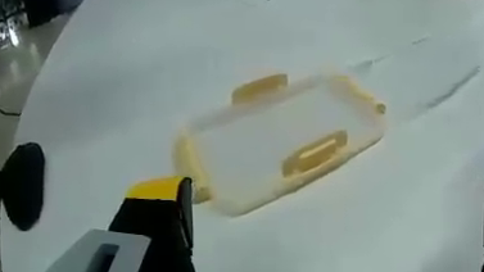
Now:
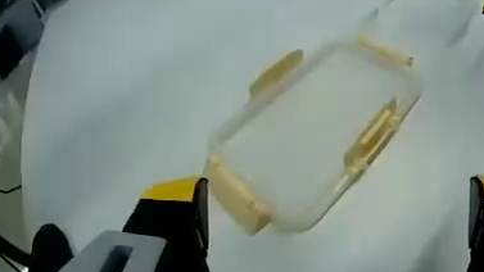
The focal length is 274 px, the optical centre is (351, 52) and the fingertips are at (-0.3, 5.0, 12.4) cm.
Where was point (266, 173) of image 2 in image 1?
[219, 164]
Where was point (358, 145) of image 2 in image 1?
[297, 158]
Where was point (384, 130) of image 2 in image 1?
[328, 155]
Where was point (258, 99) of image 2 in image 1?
[238, 106]
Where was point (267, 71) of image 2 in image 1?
[251, 83]
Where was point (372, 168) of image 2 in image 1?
[311, 186]
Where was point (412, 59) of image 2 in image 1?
[384, 107]
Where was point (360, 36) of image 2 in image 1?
[345, 77]
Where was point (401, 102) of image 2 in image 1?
[355, 138]
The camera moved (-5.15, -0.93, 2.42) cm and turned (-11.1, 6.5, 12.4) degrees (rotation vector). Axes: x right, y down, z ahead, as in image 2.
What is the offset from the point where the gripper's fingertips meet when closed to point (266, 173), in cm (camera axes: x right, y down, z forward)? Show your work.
Same point in image 1: (219, 164)
Lens distortion: too large to triangulate
Estimated depth ≈ 17.8 cm
Right of the camera ≈ -6.2 cm
Down from the camera ≈ 8.7 cm
From the fingertips = (right, down, depth) - fingertips = (-6.2, 8.7, 17.8) - (-0.3, 5.0, 12.4) = (-5.9, 3.7, 5.4) cm
Between the fingers? no
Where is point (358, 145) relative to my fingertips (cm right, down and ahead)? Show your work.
Same point in image 1: (297, 158)
Lens distortion: small
Without the rotation = (297, 158) rotated by (11.1, -6.5, -12.4) degrees = (286, 115)
Disparity in x = 286 - 358 = -72 px
Pixels from centre = 286 - 351 = -65 px
Depth = (focal length * move right - pixels from centre * move ahead) / disparity = (274 * (-5.15) - (-65) * 2.42) / (-72) = (-1411.1 - (-157.3)) / (-72) = -1253.8 / (-72) = 17.4 cm
Right of the camera ≈ 0.5 cm
Down from the camera ≈ 6.1 cm
From the fingertips = (right, down, depth) - fingertips = (0.5, 6.1, 17.4) - (-0.3, 5.0, 12.4) = (0.8, 1.1, 5.0) cm
Between the fingers? no
